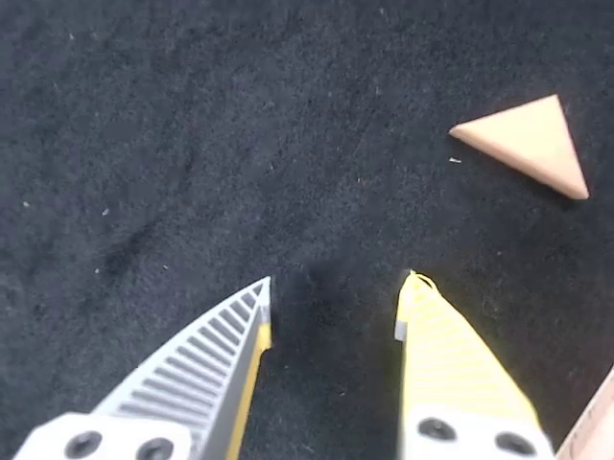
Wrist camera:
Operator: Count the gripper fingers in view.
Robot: Two
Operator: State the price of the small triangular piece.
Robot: Can't tell from the photo
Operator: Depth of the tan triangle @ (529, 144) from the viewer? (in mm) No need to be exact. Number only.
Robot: 138
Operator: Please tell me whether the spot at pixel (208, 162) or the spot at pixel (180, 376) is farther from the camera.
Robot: spot at pixel (208, 162)
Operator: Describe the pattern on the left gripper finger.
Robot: Parallel ridges or stripes
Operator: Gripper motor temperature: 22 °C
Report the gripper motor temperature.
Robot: The gripper motor temperature is 22 °C.
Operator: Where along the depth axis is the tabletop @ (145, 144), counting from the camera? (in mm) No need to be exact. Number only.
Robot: 141
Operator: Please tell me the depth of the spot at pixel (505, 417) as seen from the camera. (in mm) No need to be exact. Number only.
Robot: 81
